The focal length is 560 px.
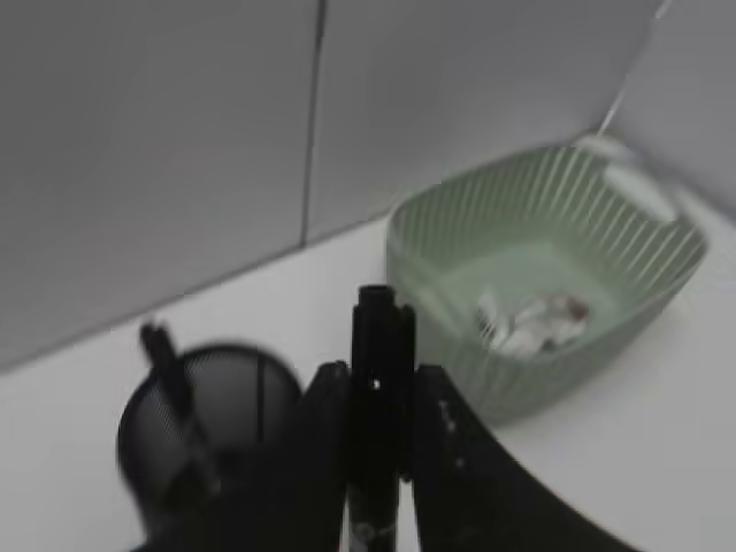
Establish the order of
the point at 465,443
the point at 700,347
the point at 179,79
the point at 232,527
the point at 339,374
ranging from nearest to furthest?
the point at 232,527, the point at 465,443, the point at 339,374, the point at 179,79, the point at 700,347

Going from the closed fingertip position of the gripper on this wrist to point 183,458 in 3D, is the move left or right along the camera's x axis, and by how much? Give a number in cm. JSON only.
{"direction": "left", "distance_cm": 8.5}

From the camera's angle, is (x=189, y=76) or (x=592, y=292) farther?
(x=592, y=292)

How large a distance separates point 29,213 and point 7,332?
91 mm

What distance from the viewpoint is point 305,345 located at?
0.42 metres

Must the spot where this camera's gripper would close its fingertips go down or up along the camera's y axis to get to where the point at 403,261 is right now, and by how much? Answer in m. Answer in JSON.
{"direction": "up", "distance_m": 0.032}

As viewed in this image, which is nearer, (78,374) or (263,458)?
(263,458)

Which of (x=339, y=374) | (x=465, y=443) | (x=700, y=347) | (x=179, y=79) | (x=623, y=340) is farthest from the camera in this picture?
(x=700, y=347)

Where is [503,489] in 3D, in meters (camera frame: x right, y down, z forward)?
(0.017, 0.030, 0.074)

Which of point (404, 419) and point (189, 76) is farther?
point (189, 76)

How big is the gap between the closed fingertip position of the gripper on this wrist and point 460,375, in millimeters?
244

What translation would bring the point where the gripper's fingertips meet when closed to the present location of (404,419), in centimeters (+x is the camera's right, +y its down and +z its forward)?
(0.4, -0.5, -1.4)

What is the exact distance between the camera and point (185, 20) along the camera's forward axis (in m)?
0.30

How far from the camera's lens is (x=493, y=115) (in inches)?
20.41

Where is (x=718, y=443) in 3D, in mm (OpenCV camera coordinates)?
(243, 130, 395)

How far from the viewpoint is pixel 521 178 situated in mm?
453

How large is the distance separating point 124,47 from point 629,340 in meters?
0.35

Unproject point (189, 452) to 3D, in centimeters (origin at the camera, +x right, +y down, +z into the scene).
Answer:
(-8.0, 8.8, 25.4)

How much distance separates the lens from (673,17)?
1.816ft

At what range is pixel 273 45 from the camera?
339mm

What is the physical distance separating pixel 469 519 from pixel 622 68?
630mm

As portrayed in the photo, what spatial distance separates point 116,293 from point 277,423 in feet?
0.62

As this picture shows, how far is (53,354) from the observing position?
0.39 meters

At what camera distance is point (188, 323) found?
420 millimetres

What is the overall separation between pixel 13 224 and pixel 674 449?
1.445 feet

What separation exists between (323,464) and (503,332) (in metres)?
0.33

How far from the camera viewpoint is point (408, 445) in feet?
0.35
